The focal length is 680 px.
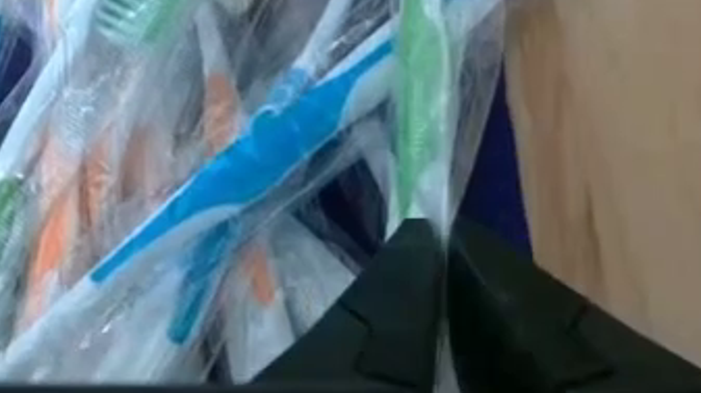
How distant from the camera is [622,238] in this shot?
11.9cm

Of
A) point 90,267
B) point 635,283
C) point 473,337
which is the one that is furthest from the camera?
point 90,267

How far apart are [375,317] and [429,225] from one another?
0.115 feet

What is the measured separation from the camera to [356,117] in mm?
124

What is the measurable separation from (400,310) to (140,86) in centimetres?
9.7

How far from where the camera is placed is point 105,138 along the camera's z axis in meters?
0.145

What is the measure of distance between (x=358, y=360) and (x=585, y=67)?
3.79 inches

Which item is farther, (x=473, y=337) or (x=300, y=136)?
(x=300, y=136)

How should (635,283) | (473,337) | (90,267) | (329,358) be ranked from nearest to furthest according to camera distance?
(329,358) < (473,337) < (635,283) < (90,267)

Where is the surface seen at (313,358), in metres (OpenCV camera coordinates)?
(-0.003, 0.015, 0.064)

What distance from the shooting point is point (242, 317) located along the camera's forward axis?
0.127 meters

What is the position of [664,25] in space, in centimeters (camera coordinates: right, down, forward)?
(6.4, -3.5, 13.2)

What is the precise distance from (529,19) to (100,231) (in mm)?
103

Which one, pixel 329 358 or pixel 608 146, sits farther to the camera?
pixel 608 146

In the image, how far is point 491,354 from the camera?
0.079 metres

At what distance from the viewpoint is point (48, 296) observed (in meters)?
0.140

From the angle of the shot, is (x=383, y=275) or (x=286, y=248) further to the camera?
(x=286, y=248)

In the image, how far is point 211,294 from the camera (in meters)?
0.128

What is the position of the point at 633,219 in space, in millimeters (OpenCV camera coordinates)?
(51, 4, 120)

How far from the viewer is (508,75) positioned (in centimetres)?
14.3

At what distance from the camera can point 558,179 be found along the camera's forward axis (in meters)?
0.129
